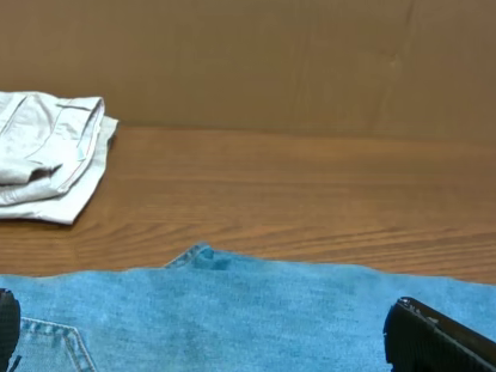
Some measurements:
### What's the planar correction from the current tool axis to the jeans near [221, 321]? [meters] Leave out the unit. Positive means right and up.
(+0.013, -0.162)

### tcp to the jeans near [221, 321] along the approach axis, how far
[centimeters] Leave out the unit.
14.9

